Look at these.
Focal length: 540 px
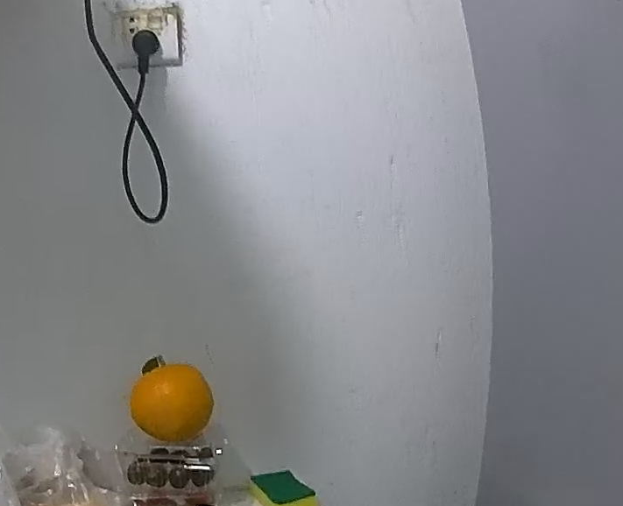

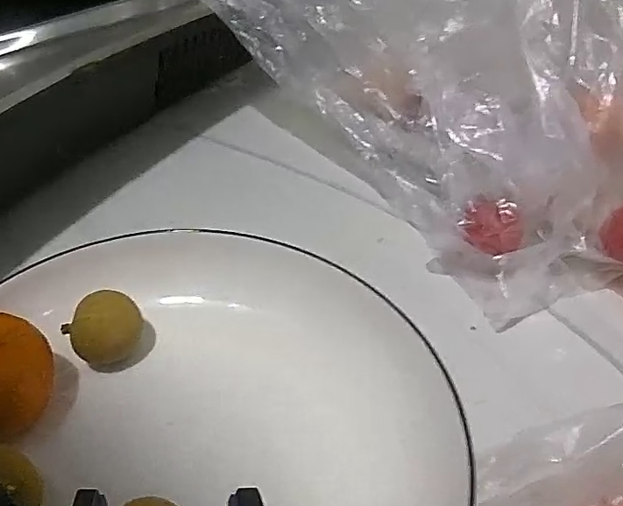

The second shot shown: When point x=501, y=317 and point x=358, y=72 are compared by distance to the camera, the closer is point x=501, y=317.
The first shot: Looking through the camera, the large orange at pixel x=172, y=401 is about fifty-five centimetres away.
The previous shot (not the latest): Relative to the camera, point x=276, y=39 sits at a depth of seventy-two centimetres.
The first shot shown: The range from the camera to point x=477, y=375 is seventy-seven centimetres.
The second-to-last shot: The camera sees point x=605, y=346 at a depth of thirty-eight centimetres.
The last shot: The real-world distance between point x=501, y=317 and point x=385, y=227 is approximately seven centimetres.
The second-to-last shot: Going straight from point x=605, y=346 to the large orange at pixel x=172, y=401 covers forty-four centimetres.
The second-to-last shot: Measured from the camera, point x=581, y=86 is thirty-nine centimetres away.
